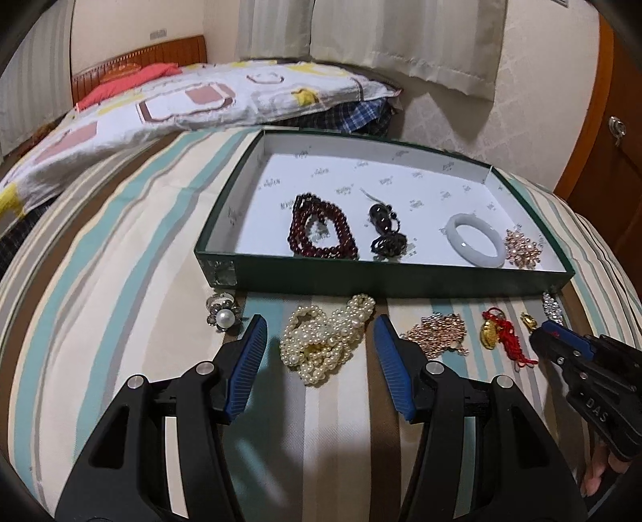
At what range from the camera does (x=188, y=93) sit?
483 millimetres

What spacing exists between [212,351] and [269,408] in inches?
1.77

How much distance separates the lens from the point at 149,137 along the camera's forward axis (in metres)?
0.374

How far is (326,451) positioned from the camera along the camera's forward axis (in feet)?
0.304

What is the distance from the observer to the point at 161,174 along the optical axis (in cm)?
24.7

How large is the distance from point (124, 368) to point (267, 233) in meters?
0.143

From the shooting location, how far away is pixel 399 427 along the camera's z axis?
0.102 metres

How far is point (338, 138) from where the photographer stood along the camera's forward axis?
274 millimetres

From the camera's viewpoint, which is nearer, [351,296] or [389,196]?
[351,296]

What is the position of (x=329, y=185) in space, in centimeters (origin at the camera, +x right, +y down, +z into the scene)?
(0.8, -7.5, 24.5)

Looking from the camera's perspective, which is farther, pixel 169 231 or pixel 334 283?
pixel 169 231

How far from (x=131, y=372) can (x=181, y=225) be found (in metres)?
0.128

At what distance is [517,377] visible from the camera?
0.384 ft

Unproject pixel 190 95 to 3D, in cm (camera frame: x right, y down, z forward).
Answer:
(-34.5, -43.1, 48.0)

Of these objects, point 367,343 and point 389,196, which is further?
point 389,196

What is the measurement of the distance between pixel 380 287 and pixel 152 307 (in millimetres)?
149

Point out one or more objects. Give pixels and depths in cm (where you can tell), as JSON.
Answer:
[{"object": "green box", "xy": [401, 277], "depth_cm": 13.9}, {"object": "pearl ring", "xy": [223, 315]}, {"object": "patterned quilt", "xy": [181, 105], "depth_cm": 44.6}, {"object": "black pendant", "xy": [385, 229], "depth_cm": 19.3}, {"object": "white pearl strand", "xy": [327, 337]}]

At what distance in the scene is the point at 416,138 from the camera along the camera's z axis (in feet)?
2.920
